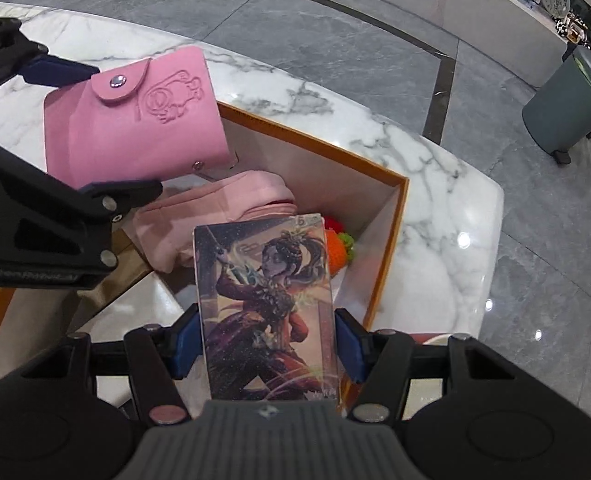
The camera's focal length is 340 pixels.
Looking at this photo, what's the depth of the white marble table near (x=429, y=179)?
[A] 38.2 centimeters
[B] 154.3 centimeters
[C] 96.9 centimeters
[D] 60.8 centimeters
[A] 38.2 centimeters

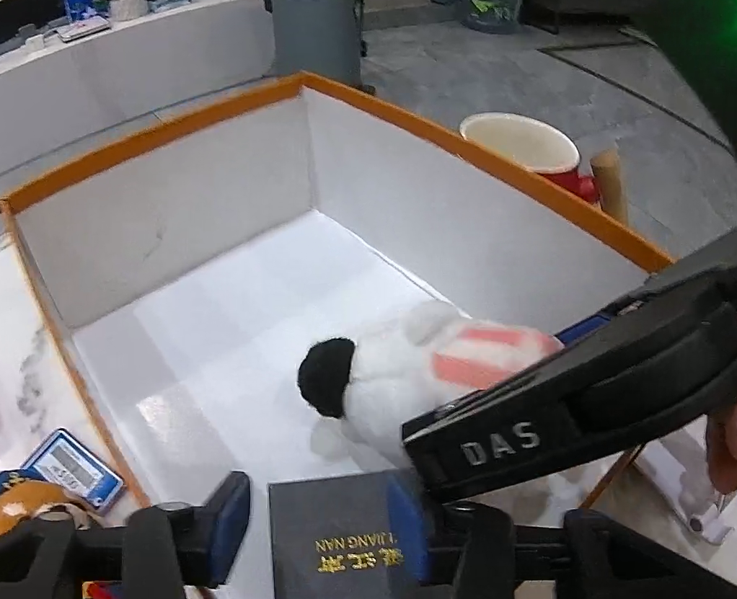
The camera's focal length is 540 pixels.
Looking at this photo, what's the depth of the orange-rimmed box near (x=153, y=141)?
[A] 56.1 centimeters
[B] 111.6 centimeters
[C] 222.3 centimeters
[D] 28.1 centimeters
[D] 28.1 centimeters

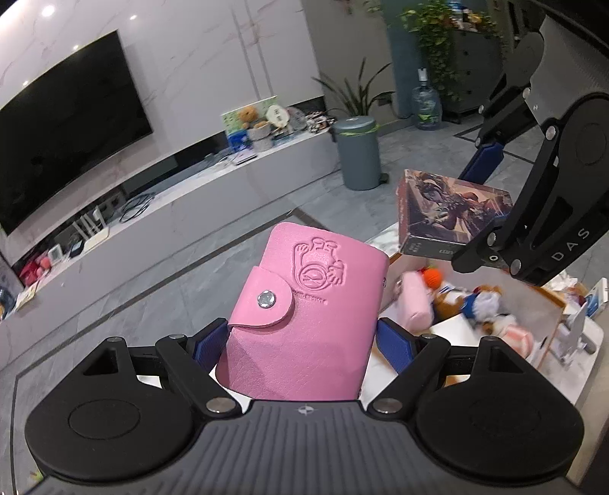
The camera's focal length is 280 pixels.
Looking at this photo, what's the depth of the spot at pixel (x=443, y=72)?
[A] 178.1 centimeters
[B] 282.8 centimeters
[A] 178.1 centimeters

